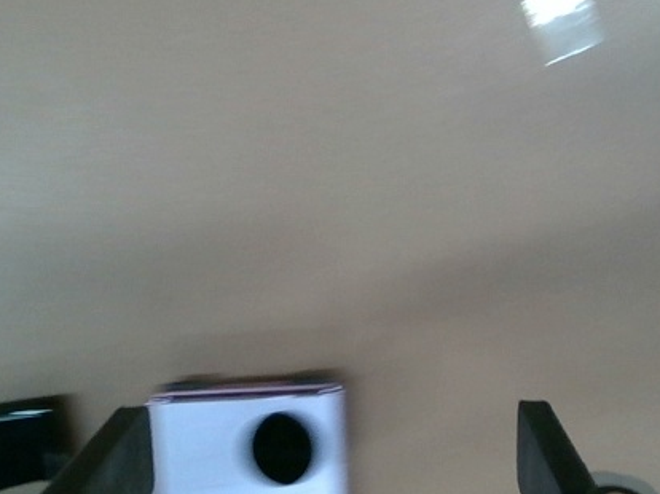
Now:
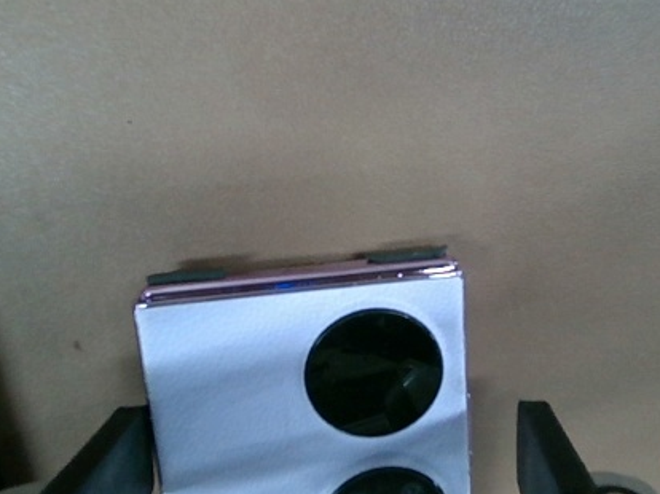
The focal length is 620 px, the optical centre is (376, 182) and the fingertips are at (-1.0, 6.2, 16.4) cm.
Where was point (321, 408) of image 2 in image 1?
[252, 466]
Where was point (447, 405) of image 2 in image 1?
[324, 470]
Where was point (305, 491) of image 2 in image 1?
out of view
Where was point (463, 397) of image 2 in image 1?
[334, 466]
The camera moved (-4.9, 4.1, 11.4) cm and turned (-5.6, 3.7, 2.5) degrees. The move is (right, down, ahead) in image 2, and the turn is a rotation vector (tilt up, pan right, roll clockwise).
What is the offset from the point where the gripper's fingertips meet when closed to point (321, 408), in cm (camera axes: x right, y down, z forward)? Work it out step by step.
In image 1: (252, 466)
Lens distortion: small
Without the rotation = (252, 466) rotated by (5.6, -3.7, -2.5) degrees = (226, 405)
Disparity in x = 226 − 321 = -95 px
Pixels from centre = 226 − 376 = -150 px
Depth = (focal length × move right − pixels from centre × move ahead) / disparity = (620 × (-4.9) − (-150) × 11.4) / (-95) = (-3038 − (-1710)) / (-95) = -1328 / (-95) = 14.0 cm
Right of the camera = (x − centre x) × depth / focal length = (321 − 376) × 14.0 / 620 = -1.2 cm
Down from the camera = (y − centre y) × depth / focal length = (408 − 182) × 14.0 / 620 = 5.1 cm
Offset = (right, down, depth) − fingertips = (-1.2, 5.1, 14.0) − (-1.0, 6.2, 16.4) = (-0.2, -1.1, -2.4) cm
If I closed now, would that point be between the fingertips? maybe
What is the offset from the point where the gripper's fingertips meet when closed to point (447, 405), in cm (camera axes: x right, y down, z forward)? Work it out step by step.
In image 1: (324, 470)
Lens distortion: small
Without the rotation = (324, 470) rotated by (5.6, -3.7, -2.5) degrees = (297, 404)
Disparity in x = 297 − 447 = -150 px
Pixels from centre = 297 − 376 = -79 px
Depth = (focal length × move right − pixels from centre × move ahead) / disparity = (620 × (-4.9) − (-79) × 11.4) / (-150) = (-3038 − (-900.6)) / (-150) = -2137.4 / (-150) = 14.2 cm
Right of the camera = (x − centre x) × depth / focal length = (447 − 376) × 14.2 / 620 = 1.6 cm
Down from the camera = (y − centre y) × depth / focal length = (405 − 182) × 14.2 / 620 = 5.1 cm
Offset = (right, down, depth) − fingertips = (1.6, 5.1, 14.2) − (-1.0, 6.2, 16.4) = (2.6, -1.1, -2.2) cm
If I closed now, would that point be between the fingertips? maybe
